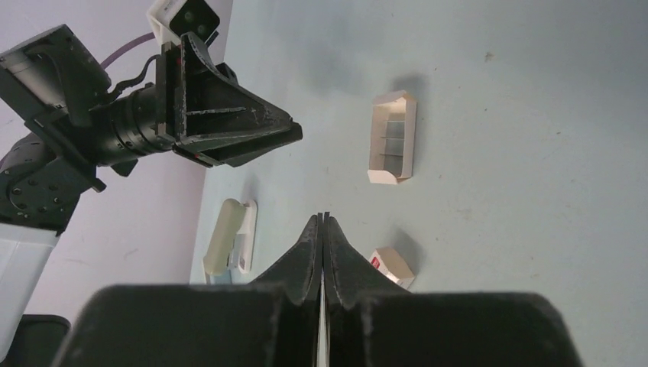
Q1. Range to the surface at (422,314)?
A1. 1.2 inches or so.

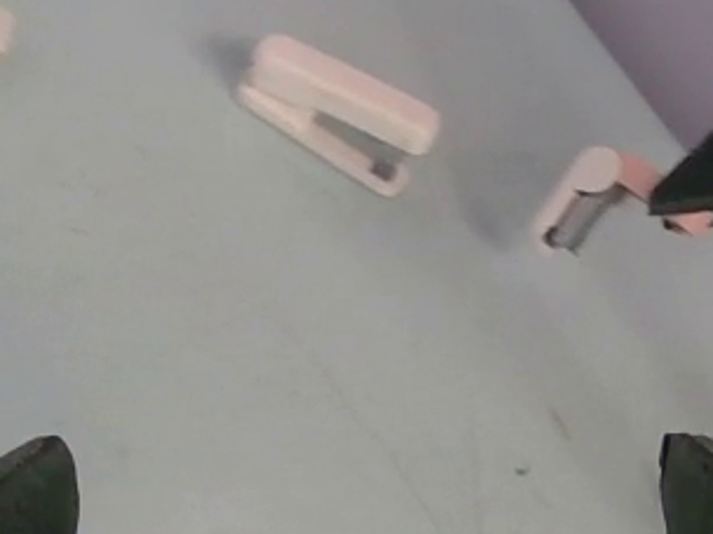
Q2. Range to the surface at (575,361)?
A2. 22.2 inches or so.

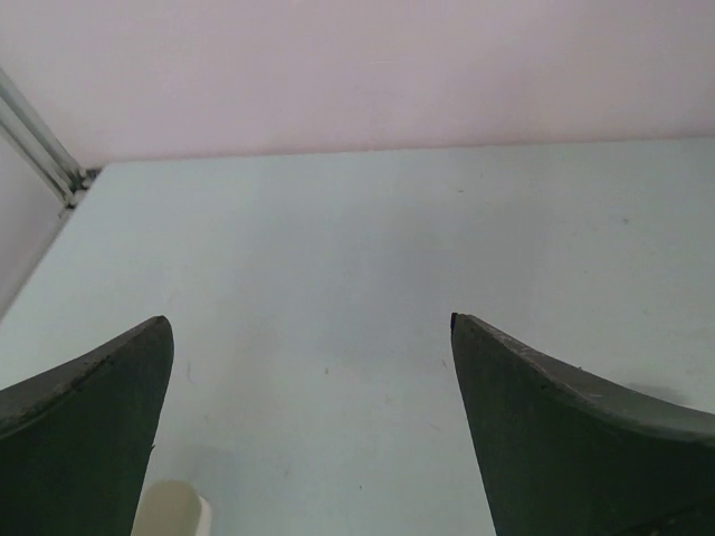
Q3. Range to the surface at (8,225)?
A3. 18.8 inches or so.

